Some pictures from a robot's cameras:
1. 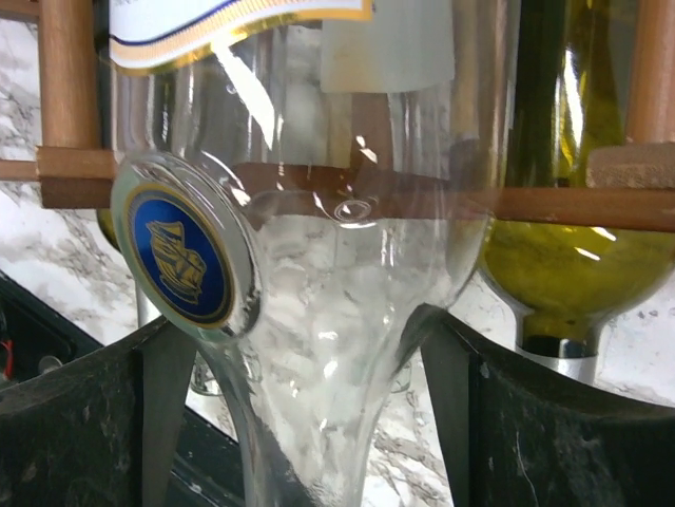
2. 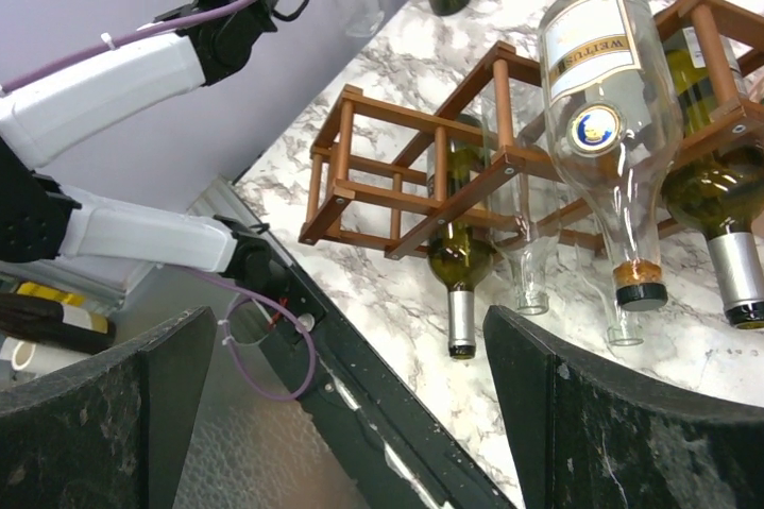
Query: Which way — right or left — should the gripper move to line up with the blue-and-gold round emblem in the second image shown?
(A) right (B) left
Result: A
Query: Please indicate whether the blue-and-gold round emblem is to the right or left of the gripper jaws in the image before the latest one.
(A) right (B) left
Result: B
